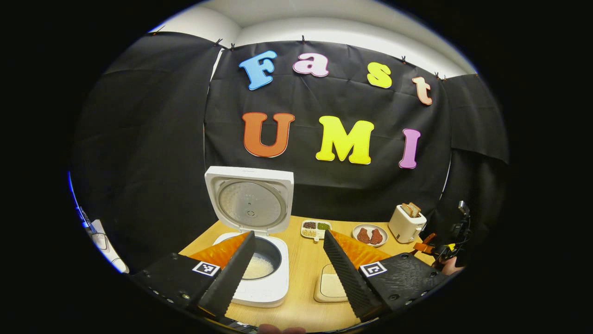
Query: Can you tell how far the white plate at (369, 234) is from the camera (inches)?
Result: 22.3 inches
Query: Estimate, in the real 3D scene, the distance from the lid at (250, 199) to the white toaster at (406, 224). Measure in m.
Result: 0.630 metres
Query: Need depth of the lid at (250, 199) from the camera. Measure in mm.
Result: 360 millimetres
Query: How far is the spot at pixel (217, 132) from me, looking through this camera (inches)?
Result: 31.6 inches
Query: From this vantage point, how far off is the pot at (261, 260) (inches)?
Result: 14.9 inches
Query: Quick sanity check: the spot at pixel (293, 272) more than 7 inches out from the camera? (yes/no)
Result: Yes
